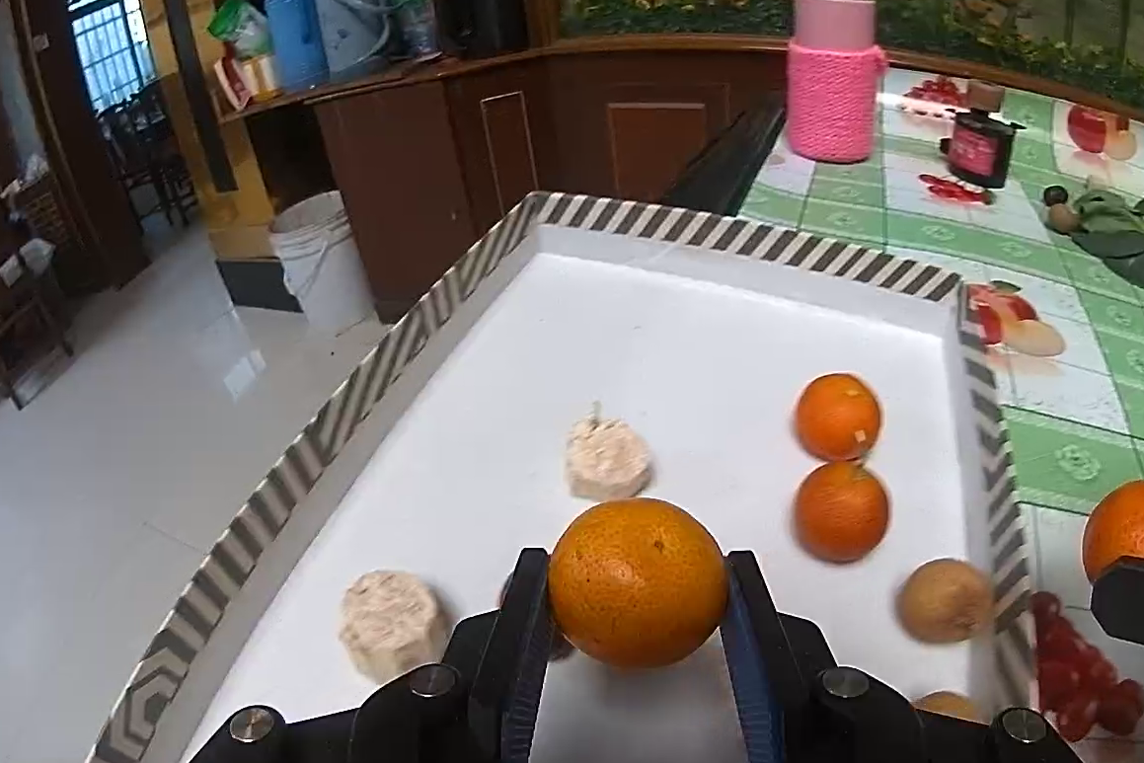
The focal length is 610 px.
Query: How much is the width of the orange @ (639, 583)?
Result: 1.3 inches.
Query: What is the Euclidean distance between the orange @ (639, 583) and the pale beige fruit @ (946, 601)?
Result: 4.2 inches.
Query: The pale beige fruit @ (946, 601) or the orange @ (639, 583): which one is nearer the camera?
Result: The orange.
